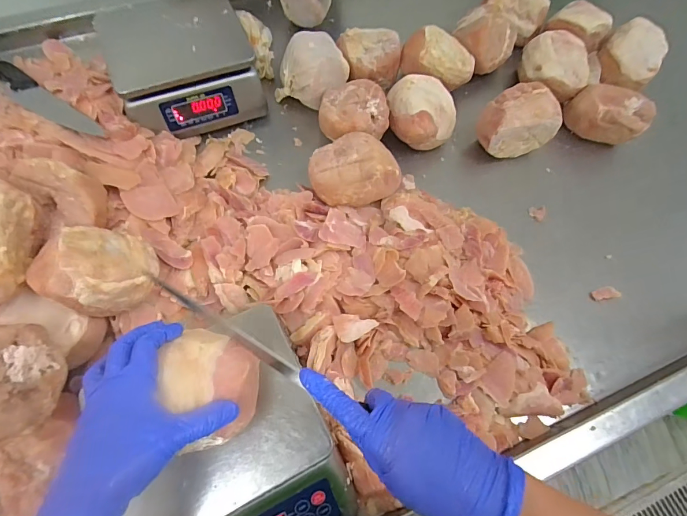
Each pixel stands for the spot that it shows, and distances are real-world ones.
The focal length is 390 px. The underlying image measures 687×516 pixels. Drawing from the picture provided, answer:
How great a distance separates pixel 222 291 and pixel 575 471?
1335 millimetres

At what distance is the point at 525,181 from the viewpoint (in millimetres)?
718

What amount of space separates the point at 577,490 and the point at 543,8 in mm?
1386

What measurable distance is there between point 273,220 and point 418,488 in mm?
420

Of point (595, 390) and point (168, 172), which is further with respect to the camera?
point (168, 172)

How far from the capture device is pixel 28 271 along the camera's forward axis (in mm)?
463

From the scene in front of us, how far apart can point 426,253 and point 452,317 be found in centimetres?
10.6

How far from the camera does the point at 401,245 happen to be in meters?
0.58

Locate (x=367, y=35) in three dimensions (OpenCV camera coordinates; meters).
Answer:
(0.047, -0.431, 0.753)

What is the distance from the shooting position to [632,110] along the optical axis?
717 mm

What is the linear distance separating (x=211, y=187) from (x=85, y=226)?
0.19 m

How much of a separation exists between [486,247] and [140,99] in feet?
1.99

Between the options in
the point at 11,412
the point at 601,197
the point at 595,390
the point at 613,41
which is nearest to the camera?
the point at 11,412

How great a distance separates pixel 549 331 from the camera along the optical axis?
0.58 metres

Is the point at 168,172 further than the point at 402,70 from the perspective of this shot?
No

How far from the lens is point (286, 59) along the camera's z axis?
71.2 centimetres

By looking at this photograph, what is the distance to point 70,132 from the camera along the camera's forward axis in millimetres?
594

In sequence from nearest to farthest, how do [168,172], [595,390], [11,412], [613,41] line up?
[11,412] < [595,390] < [168,172] < [613,41]

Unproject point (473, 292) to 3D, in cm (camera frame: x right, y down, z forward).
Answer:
(18.9, 5.0, 56.5)

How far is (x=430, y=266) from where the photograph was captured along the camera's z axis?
0.59 metres

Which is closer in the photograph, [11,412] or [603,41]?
[11,412]

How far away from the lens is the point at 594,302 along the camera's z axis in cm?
61.2

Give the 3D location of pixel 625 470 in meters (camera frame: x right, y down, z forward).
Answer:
(0.936, 0.705, 1.289)
